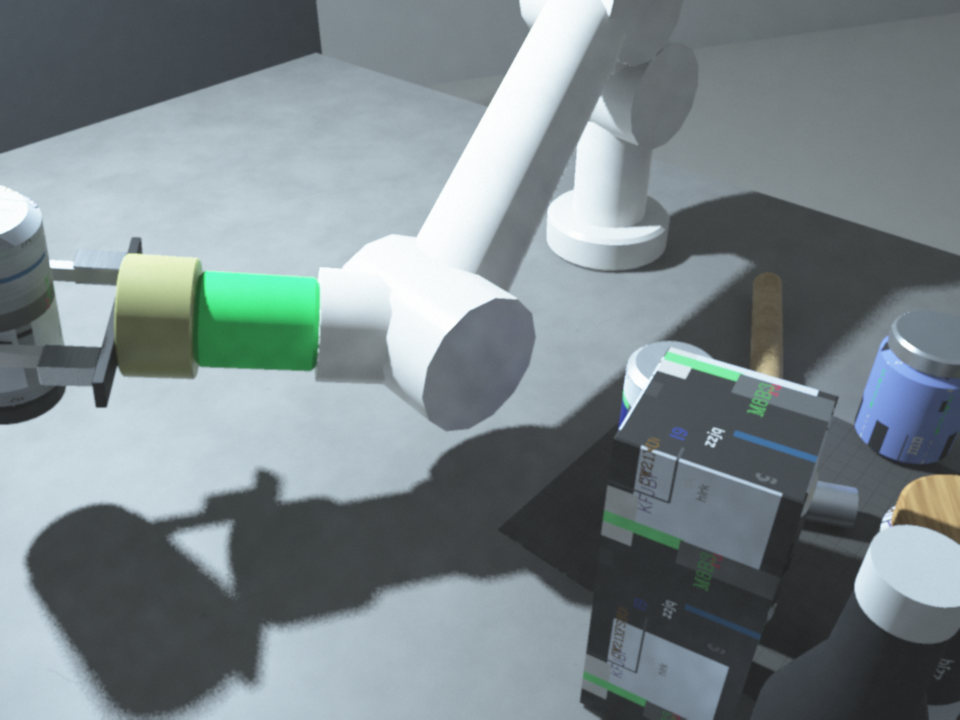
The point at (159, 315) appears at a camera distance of 47.0 cm.
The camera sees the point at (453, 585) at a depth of 52.6 cm.
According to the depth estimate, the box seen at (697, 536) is 35.1 cm from the camera.
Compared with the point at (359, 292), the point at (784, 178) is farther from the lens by 199.5 cm.
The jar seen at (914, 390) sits 56.8 cm from the camera.
